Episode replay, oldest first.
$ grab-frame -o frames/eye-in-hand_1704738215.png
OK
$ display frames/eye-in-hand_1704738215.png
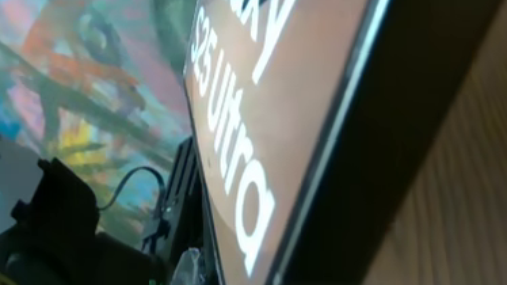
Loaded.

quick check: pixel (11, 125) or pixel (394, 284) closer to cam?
pixel (394, 284)
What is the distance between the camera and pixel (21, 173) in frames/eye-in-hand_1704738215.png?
approx. 29.3 cm
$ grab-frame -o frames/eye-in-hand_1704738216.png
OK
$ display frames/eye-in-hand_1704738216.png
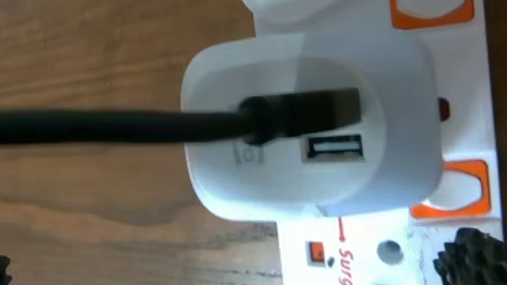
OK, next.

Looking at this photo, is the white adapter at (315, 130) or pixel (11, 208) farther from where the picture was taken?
pixel (11, 208)
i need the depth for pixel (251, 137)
approx. 7.1 cm
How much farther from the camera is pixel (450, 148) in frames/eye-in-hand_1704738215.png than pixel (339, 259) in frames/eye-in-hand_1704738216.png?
12.4 cm
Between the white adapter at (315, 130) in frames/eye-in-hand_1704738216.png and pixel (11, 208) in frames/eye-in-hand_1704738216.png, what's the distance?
approx. 22.5 cm
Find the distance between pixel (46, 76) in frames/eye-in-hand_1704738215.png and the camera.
approx. 101.7 cm
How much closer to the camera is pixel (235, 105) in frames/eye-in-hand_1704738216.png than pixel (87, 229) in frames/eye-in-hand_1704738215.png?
22.0 cm
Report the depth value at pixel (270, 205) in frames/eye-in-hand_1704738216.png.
approx. 11.6 cm
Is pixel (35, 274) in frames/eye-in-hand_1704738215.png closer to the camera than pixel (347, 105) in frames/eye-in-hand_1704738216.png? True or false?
false
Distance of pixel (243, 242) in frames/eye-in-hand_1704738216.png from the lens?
approx. 18.4 cm
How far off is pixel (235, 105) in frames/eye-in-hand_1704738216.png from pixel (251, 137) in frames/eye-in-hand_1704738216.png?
approx. 4.6 cm
